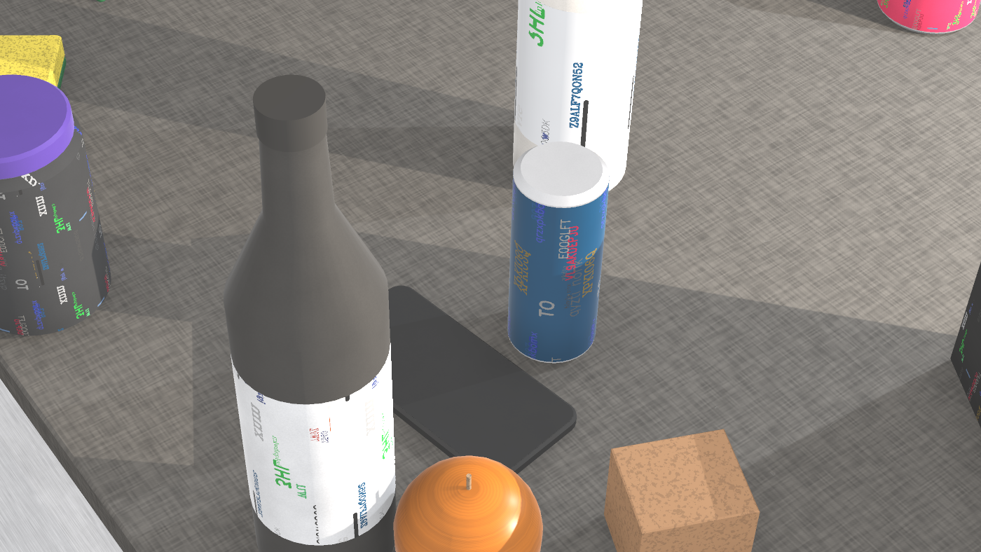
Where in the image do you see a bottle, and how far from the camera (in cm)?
(310, 346), 74.9 cm

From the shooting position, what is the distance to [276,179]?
2.328 feet

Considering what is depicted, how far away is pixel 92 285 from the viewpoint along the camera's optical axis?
100.0 cm

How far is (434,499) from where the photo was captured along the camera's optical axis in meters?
0.840

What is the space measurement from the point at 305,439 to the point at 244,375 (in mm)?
43

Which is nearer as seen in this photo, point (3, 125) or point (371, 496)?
point (371, 496)

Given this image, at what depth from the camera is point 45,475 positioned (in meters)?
2.093

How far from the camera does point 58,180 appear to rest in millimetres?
931

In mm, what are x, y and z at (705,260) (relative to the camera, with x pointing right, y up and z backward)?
(136, 10, -1061)

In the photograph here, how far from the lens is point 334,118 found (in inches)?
45.40

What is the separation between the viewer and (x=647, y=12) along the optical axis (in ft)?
4.085

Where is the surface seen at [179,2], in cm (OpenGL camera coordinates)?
(-23.0, 20.3, -124.4)

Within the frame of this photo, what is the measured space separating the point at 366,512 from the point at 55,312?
0.259m

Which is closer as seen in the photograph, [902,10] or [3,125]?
[3,125]

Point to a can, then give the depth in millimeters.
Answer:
[556,250], 926 millimeters

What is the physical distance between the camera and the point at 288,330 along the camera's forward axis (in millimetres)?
746

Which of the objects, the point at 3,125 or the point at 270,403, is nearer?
the point at 270,403

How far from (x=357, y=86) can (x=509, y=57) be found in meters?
0.113

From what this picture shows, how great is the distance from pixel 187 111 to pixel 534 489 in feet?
1.305
